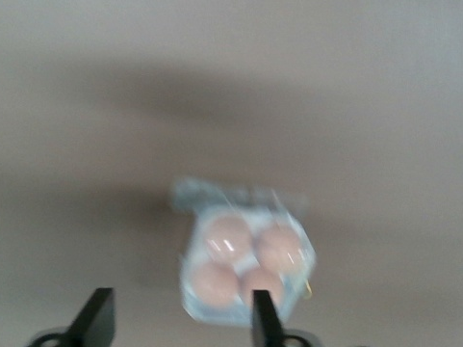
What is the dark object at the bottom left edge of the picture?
It is one of the gripper's black fingers.

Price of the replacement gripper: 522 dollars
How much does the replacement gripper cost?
The replacement gripper costs 522 dollars.

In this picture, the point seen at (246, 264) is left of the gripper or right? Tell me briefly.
Easy: right.

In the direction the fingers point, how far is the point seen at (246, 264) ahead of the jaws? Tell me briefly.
Something like 16.8 cm.

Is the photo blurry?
Yes, it is blurry.

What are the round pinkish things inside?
The round pinkish things are inside a clear plastic package.

